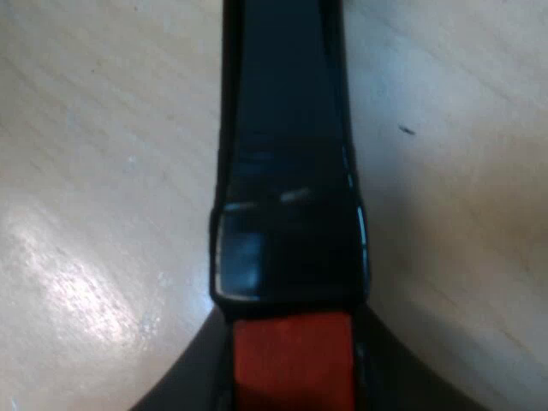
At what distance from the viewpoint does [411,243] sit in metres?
0.130

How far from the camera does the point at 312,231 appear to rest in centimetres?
9.1

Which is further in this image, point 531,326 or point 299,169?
point 531,326

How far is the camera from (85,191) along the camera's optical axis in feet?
0.431

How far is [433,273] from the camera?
13.0 centimetres

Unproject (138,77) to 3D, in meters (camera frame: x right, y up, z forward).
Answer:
(-0.037, 0.035, 0.134)

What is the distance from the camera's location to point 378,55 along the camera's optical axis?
13.5cm

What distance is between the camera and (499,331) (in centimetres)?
12.8

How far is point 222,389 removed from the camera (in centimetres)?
7.8

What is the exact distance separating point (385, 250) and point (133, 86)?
7.6 cm

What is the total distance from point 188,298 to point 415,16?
92 mm

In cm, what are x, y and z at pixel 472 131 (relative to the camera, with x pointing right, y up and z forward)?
(4.8, 2.1, 13.3)

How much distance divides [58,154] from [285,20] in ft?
0.228

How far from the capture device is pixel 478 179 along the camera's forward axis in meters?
0.132

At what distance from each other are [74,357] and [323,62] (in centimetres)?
9.1

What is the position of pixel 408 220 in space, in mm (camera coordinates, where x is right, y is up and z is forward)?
(32, -1, 131)

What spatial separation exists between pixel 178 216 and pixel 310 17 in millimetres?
59

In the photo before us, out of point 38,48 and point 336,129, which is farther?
point 38,48

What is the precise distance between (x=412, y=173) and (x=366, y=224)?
20 mm

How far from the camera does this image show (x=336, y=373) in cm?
8.7

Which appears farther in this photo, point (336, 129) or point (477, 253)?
point (477, 253)
